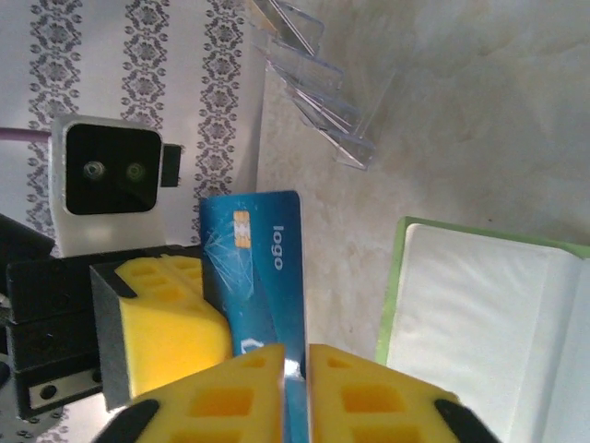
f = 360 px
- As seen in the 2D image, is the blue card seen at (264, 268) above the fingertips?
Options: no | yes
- yes
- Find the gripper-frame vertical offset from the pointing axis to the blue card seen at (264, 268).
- up: 0.6 in
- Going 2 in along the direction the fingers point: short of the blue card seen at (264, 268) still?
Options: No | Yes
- No
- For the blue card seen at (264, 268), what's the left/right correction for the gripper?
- left: 0.4 in
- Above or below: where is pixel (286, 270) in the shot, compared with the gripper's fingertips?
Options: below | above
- above
